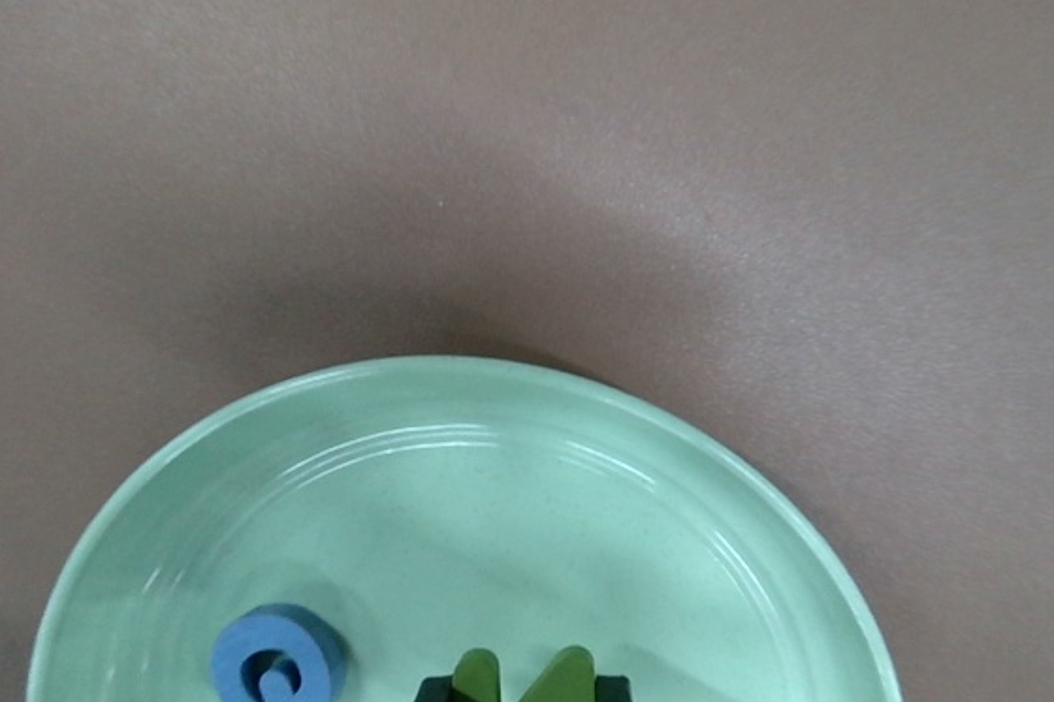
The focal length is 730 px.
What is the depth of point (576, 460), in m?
0.167
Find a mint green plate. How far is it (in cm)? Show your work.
Position in the image: (448, 505)
Edges: (44, 622), (856, 593)
Apparent span = sqrt((856 - 44)**2 + (622 - 593)**2) = 813 px
True span ~ 17.3 cm
Depth = focal length * true span / apparent span = 730 * 17.3 / 813 = 15.5 cm
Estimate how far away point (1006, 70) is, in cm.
15.0
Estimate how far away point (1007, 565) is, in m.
0.170
